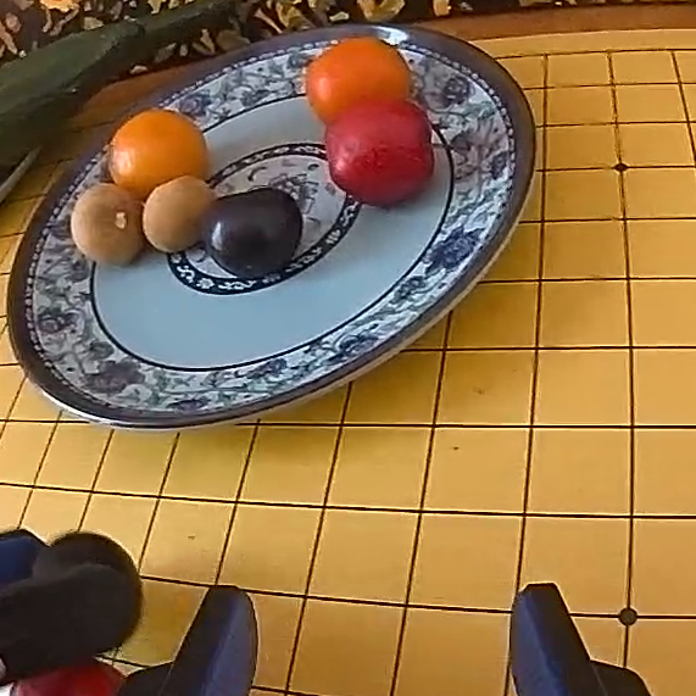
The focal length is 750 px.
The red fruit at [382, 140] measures 30mm across.
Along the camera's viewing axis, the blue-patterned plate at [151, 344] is 212mm out.
